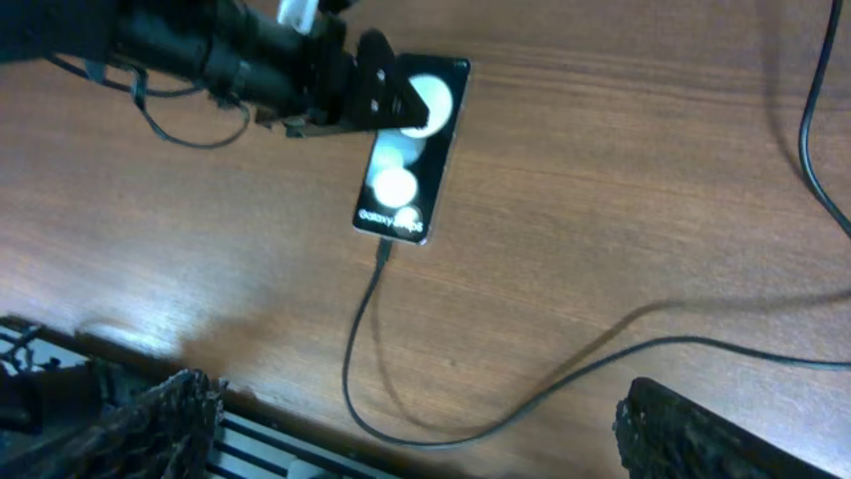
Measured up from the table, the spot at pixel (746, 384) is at 0 cm.
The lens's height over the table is 35 cm.
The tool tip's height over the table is 25 cm.
